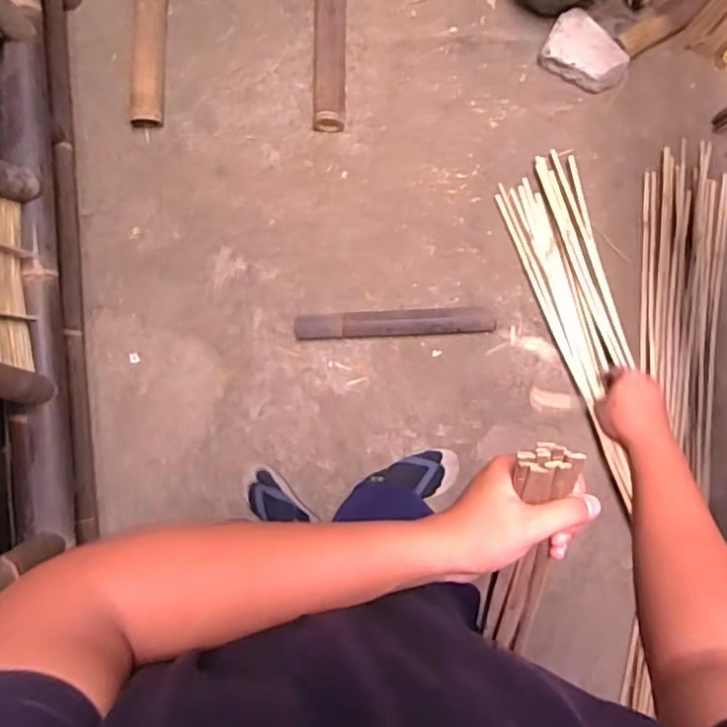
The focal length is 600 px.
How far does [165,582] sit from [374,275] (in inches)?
48.80

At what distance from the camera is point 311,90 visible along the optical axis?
1.558 m

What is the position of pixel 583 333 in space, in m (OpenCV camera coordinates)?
(0.547, -0.075, 1.502)

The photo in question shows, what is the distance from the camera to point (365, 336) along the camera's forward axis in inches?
59.88

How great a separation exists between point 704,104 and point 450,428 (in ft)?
3.289

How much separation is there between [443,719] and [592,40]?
1.562m

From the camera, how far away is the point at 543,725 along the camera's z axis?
10.66 inches

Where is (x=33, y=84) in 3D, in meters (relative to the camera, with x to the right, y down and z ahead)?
(-0.653, -0.551, 1.193)

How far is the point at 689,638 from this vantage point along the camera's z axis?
45.7 cm

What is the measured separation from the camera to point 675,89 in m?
1.479

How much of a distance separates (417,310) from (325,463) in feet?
1.480

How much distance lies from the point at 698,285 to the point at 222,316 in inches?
46.47

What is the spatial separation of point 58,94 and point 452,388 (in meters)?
1.180

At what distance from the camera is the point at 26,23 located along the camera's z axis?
117.4 centimetres

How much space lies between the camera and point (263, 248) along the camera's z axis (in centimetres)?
155.0

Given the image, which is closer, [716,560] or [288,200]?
[716,560]

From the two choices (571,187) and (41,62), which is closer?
(41,62)

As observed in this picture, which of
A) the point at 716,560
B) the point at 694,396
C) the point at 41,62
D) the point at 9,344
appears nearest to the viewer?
the point at 716,560

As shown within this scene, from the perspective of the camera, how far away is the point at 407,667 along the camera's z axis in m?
0.329

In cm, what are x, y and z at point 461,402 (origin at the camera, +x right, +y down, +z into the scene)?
(24.6, 9.8, 151.0)

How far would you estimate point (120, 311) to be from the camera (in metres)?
1.574

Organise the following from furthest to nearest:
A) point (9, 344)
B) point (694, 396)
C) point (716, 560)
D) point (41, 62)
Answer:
point (694, 396) > point (41, 62) > point (9, 344) > point (716, 560)
